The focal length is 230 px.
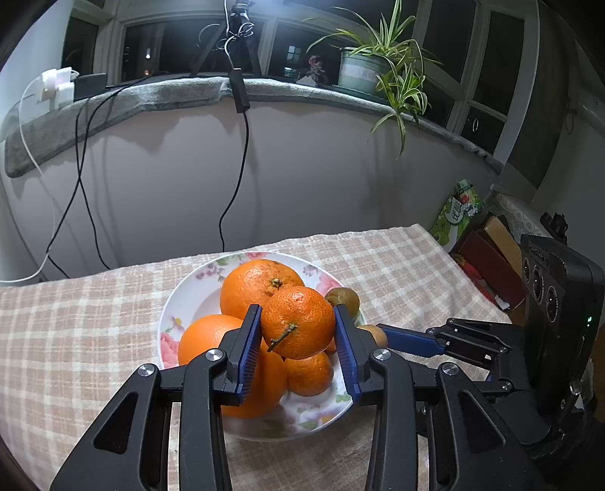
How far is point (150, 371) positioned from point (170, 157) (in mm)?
336

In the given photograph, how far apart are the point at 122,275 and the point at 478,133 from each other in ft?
7.931

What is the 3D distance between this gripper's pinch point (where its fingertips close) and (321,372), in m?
0.057

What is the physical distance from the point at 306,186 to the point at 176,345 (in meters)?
0.373

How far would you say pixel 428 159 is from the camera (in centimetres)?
52.4

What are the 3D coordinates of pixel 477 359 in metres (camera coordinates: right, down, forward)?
(0.132, 0.080, 0.119)

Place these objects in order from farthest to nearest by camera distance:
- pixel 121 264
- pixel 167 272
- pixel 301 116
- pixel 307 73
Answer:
pixel 307 73 > pixel 121 264 > pixel 301 116 > pixel 167 272

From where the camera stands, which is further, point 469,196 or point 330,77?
point 330,77

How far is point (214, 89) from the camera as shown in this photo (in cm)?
25.3

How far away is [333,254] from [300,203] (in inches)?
7.77

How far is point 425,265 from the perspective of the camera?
33.3 centimetres

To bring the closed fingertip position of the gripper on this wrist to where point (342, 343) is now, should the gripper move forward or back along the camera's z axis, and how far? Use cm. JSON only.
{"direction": "back", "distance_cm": 3.7}

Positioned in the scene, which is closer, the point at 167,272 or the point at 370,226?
the point at 167,272

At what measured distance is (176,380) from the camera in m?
0.068

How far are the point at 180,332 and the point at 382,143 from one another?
49.0cm

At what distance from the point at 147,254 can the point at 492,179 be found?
1.296 metres

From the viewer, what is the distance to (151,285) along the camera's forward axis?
0.218 metres

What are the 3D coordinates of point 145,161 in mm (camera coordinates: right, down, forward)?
(-238, -140, 285)

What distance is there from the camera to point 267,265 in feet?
0.620

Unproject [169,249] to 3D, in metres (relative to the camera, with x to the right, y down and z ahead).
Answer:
(-0.255, -0.004, 0.411)

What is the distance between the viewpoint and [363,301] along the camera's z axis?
10.23 inches

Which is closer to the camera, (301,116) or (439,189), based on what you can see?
(301,116)

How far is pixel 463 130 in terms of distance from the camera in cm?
140.5

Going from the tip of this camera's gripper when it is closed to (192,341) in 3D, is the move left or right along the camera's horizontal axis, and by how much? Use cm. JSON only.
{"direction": "left", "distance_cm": 6.3}

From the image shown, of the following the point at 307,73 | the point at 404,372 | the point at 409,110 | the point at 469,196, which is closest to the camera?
the point at 404,372

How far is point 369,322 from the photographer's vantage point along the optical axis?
239 mm

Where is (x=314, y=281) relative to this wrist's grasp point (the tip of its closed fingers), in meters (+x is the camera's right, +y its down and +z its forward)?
(0.016, -0.004, 0.104)
